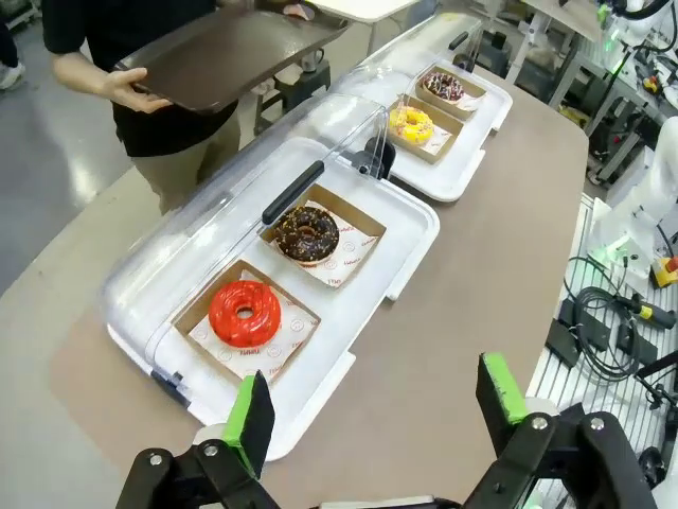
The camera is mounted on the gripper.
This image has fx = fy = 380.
**Is it more than 30 centimetres from the camera to the chocolate donut located at (308,233)?**
Yes.

**Is the red donut located at (245,313) more in the foreground than the point at (452,170)?**
Yes.

**Which is farther from the spot the photo was taken from, the point at (457,355) or the point at (621,46)? Tell me briefly.**
The point at (621,46), by depth.

**Out of the point at (249,276) and the point at (573,314), which one is the farther away? Tell me briefly.**
The point at (573,314) is farther.

**the depth at the point at (364,415)? Tell me briefly.**
Depth: 46.3 centimetres.

**does the point at (379,321) exceed 90 centimetres in distance from the camera**
No.

**Report the point-to-point distance between the red donut located at (245,313) and the chocolate donut located at (308,233). Tell me briefly.**
My estimate is 14.6 centimetres.

